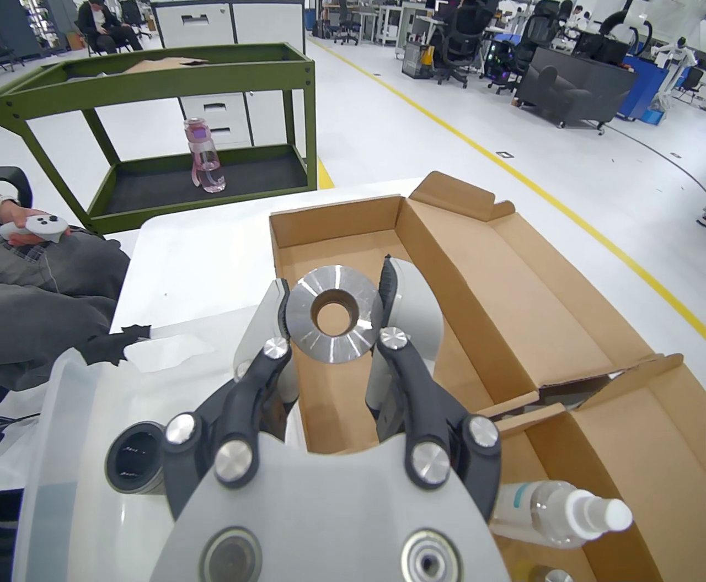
Q1. Can you tell whether the metal disc at (309,341) is broader than 2 cm?
A1. yep

Q2. depth from camera for the metal disc at (309,341)
Roughly is fine.
A2. 11 cm

